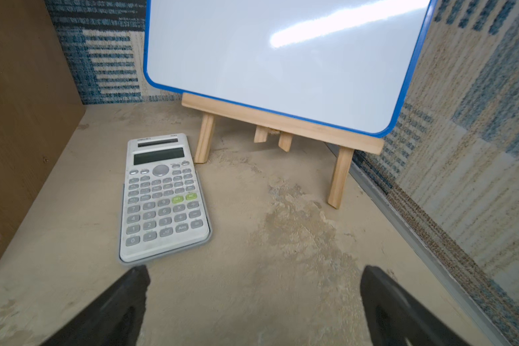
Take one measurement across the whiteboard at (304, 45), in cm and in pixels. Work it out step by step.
True size ~ 30.0 cm
Opposite edges: (145, 45), (421, 45)
Apparent size = 421 - 145 = 276 px
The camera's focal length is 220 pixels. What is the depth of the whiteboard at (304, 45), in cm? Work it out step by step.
Distance from the camera = focal length * true size / apparent size = 220 * 30.0 / 276 = 23.9 cm
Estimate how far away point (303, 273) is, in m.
0.21
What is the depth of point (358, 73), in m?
0.23
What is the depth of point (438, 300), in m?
0.20
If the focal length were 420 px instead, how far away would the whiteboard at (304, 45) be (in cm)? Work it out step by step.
Distance from the camera = focal length * true size / apparent size = 420 * 30.0 / 276 = 45.7 cm
